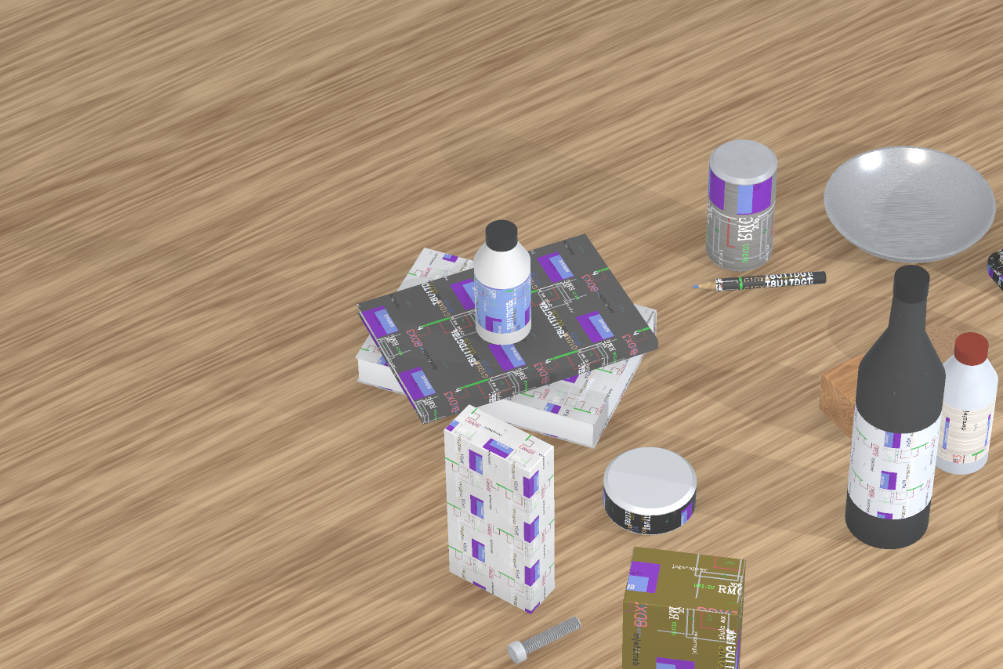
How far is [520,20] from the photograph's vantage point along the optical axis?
3.36 metres

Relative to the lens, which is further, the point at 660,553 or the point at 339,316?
the point at 339,316

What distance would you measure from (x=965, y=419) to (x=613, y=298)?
371mm

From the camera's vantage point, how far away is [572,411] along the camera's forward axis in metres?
2.88

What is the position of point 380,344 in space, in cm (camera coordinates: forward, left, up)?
(293.7, 11.5, -0.9)

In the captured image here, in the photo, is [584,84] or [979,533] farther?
[584,84]

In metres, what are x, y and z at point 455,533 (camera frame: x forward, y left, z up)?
(2.745, 0.041, -0.177)

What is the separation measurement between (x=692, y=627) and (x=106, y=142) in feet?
3.25

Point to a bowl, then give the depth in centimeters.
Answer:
(910,204), 312.9 centimeters

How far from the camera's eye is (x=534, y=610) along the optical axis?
9.027ft

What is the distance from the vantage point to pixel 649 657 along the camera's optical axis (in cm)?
257.6

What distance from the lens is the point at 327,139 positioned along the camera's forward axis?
3221 millimetres

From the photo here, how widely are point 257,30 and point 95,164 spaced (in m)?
0.27

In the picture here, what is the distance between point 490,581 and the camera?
9.046ft

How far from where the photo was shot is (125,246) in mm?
3107

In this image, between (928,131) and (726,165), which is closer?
(726,165)

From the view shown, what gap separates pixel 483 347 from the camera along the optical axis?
293.1 cm

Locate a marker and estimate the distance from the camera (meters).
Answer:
[765, 281], 3.041 meters

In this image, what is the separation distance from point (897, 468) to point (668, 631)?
11.93 inches
